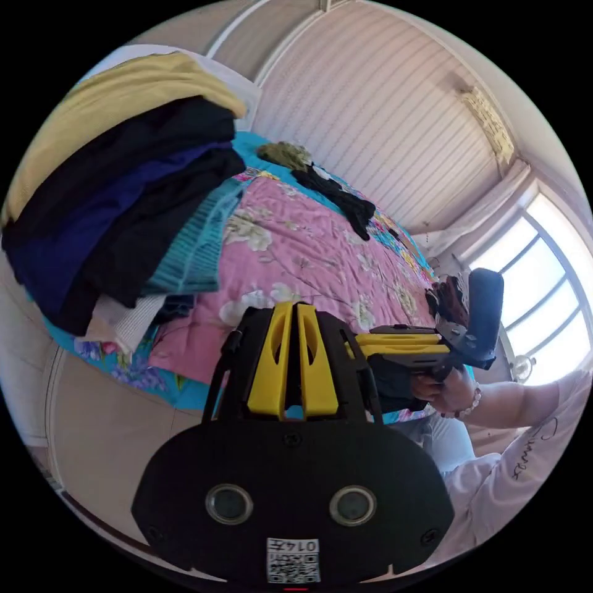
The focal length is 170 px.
Tell me how far into the scene the point at 155,316 sits, measured from the camera.
a: 291mm
b: 197mm
Answer: b: 197mm
Does the point at 344,152 lie farther from the camera than the point at 145,319?
a: Yes
b: No
Answer: a: Yes
Of the two, the point at 364,306 and the point at 382,174, which one is farther back?
a: the point at 382,174
b: the point at 364,306
Answer: a: the point at 382,174
Is the separation between the point at 246,198 and the camera under 200mm?
a: No
b: Yes
Answer: a: No
